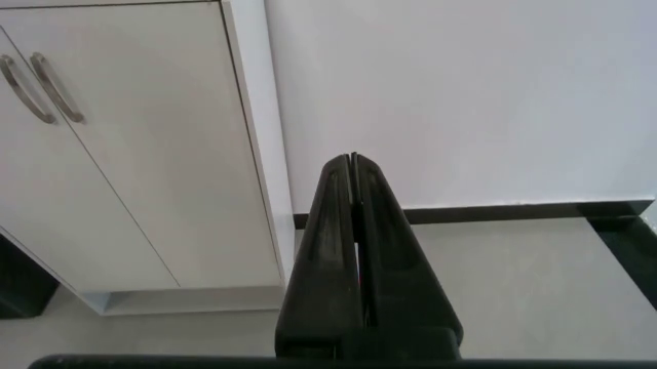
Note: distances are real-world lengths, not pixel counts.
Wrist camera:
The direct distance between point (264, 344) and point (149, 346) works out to 29 cm.
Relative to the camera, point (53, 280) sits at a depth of 95 cm.
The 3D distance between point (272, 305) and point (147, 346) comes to 33 cm.
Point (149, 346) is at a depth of 85 cm.
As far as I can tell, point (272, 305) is 92 cm from the camera.
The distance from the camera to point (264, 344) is 86 cm.
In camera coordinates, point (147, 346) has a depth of 85 cm.
